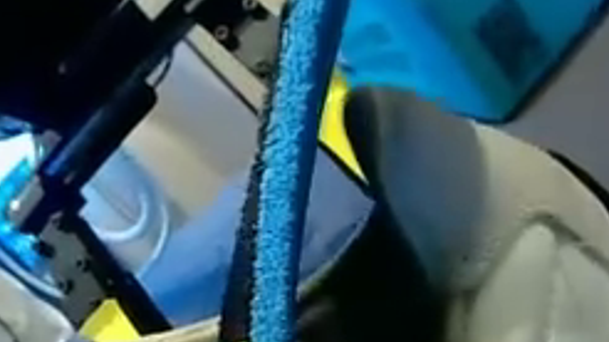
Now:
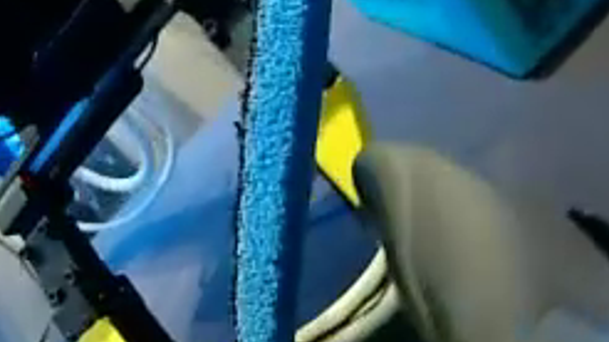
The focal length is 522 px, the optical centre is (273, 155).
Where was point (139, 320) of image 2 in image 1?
[144, 306]
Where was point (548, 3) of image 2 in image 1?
[521, 53]
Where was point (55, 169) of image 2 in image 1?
[71, 174]
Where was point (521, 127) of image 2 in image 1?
hidden
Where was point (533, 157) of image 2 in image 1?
hidden
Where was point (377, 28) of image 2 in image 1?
hidden
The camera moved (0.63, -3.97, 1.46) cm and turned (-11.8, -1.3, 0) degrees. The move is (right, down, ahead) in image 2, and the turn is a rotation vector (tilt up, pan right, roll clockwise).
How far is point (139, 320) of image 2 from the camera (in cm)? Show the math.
Same point in image 1: (144, 306)
Lens distortion: too large to triangulate
Estimated depth ~ 16.6 cm
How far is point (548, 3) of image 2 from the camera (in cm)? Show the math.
Same point in image 1: (521, 53)
Lens distortion: too large to triangulate
Estimated depth ~ 26.4 cm
